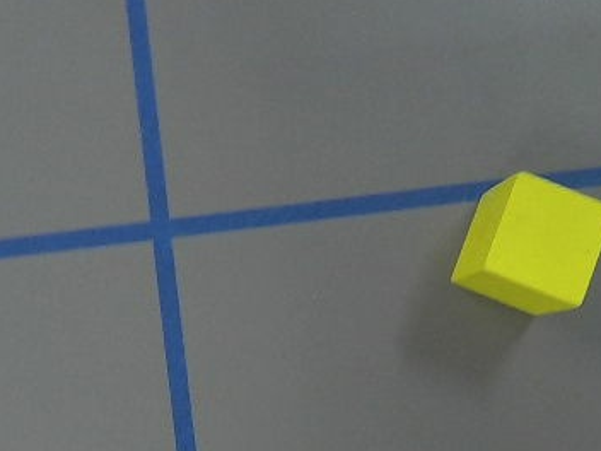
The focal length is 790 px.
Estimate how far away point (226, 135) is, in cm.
42.5
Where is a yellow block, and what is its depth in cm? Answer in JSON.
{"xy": [536, 236], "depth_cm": 36.5}
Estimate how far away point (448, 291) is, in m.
0.42
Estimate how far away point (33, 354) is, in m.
0.41
